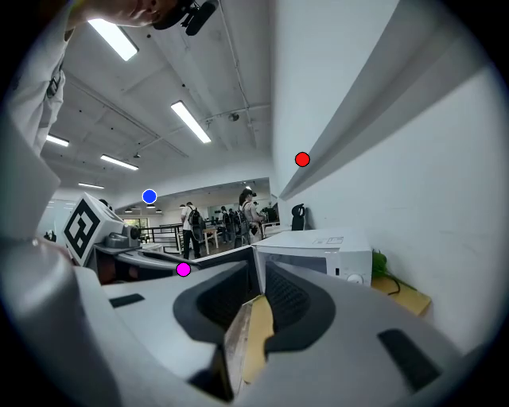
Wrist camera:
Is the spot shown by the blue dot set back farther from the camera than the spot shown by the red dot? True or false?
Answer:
true
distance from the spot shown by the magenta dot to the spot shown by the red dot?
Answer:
about 1.066 m
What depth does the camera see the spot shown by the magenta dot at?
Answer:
about 0.123 m
